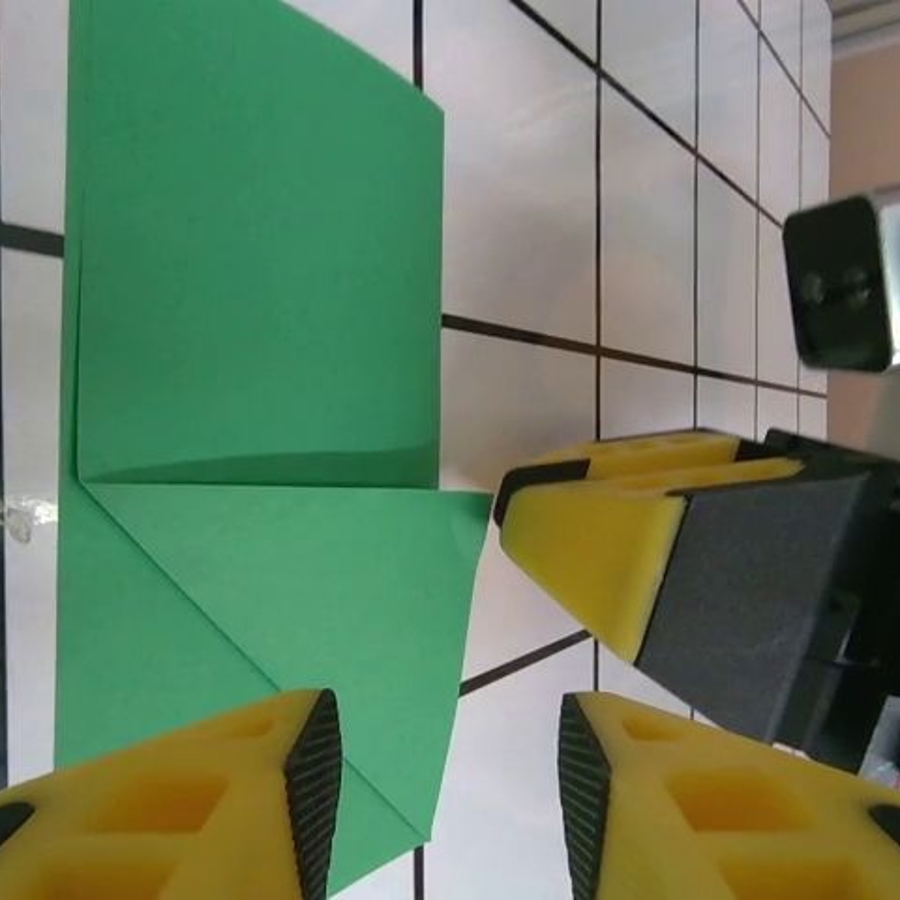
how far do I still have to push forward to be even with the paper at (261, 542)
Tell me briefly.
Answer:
5.7 cm.
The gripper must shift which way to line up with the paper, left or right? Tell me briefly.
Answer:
Easy: left.
